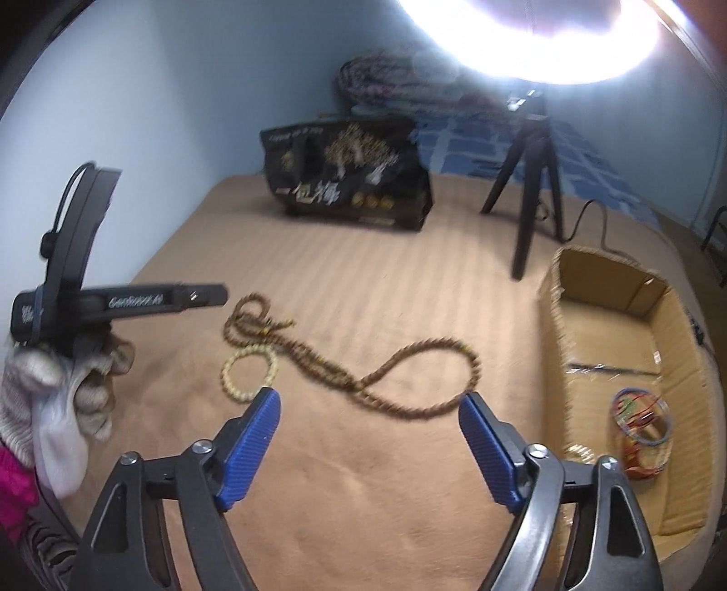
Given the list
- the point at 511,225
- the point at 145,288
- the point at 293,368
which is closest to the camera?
the point at 145,288

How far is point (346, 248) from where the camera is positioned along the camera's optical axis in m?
0.34

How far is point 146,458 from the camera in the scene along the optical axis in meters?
0.19

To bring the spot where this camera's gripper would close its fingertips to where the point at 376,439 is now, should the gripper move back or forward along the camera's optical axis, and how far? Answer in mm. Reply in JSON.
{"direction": "forward", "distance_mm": 63}

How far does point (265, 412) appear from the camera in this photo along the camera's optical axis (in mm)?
92

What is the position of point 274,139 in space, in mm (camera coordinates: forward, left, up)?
(322, 130, 249)

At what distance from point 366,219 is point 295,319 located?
0.545ft

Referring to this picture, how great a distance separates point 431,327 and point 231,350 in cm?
19.9

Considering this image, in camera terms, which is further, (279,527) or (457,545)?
(279,527)

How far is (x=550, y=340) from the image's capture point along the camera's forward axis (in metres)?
0.18

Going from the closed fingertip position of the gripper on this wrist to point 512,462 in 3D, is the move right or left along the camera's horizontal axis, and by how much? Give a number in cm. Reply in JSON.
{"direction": "right", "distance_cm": 4.1}

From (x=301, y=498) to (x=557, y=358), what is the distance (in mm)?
207

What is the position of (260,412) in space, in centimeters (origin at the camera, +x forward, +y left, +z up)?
(8.9, 3.7, -3.4)

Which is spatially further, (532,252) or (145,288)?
(532,252)

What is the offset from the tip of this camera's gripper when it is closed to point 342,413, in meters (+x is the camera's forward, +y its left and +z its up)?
(0.080, 0.019, -0.039)

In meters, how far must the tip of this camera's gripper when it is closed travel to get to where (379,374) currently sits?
0.10

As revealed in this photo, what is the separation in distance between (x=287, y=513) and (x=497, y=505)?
0.15m

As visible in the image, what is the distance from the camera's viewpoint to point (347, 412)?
0.21 meters

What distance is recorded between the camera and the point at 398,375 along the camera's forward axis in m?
0.22

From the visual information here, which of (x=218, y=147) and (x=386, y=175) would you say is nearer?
(x=386, y=175)

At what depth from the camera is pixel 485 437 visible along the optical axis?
8.0 cm

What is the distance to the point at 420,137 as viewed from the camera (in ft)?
2.06

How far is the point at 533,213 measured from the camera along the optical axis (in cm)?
24.1

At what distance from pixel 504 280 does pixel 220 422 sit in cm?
31.5

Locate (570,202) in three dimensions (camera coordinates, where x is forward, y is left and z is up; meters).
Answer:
(0.358, -0.354, 0.196)

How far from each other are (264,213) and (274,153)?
116 mm

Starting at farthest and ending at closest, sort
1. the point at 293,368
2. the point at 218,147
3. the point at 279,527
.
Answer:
the point at 218,147
the point at 293,368
the point at 279,527
